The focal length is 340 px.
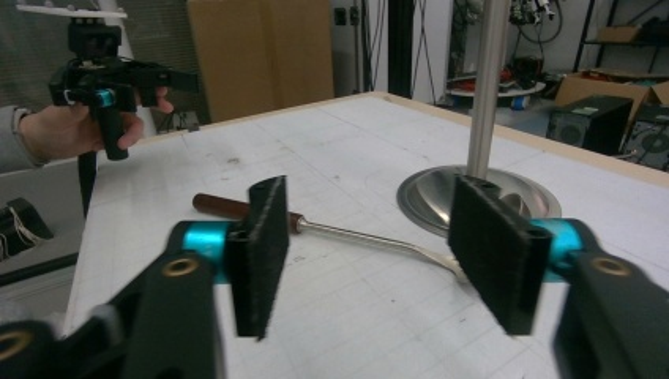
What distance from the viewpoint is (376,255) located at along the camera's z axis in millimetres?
269

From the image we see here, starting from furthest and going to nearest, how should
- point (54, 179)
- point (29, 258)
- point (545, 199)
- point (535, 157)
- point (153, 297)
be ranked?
1. point (54, 179)
2. point (29, 258)
3. point (535, 157)
4. point (545, 199)
5. point (153, 297)

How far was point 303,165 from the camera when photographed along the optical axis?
1.431 feet

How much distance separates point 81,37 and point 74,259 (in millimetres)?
1274

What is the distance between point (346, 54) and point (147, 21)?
4.200ft

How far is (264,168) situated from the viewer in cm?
43.8

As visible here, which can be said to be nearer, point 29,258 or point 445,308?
point 445,308

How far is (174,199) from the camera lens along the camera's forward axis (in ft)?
1.245

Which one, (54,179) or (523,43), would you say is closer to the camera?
(54,179)

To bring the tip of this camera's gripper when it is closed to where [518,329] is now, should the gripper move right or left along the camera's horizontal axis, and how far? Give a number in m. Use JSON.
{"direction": "right", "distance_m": 0.032}

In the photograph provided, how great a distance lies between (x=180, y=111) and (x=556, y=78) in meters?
2.859

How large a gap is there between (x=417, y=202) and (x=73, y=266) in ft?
4.740

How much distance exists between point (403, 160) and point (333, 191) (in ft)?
0.360

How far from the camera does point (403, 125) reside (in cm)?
54.3

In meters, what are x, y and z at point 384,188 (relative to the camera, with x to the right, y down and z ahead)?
(0.053, 0.000, 0.365)

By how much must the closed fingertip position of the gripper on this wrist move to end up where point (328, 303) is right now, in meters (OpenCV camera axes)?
(-0.012, 0.070, 0.117)

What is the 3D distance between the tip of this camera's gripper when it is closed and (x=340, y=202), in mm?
234

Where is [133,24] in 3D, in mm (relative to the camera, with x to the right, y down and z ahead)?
(-1259, -1030, 2132)

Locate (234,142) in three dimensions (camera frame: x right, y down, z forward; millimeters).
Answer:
(-155, -71, 532)

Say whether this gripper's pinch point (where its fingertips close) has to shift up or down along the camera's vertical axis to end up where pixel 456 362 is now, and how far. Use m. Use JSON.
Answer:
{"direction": "down", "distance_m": 0.087}

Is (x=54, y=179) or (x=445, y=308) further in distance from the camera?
(x=54, y=179)

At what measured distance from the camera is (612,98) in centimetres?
153.9

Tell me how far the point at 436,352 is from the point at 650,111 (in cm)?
177.7

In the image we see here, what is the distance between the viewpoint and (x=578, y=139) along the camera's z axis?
1419 millimetres

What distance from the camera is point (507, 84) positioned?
2.598 metres

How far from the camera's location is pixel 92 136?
1.300 feet

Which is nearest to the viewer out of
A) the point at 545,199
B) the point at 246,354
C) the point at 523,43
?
the point at 246,354
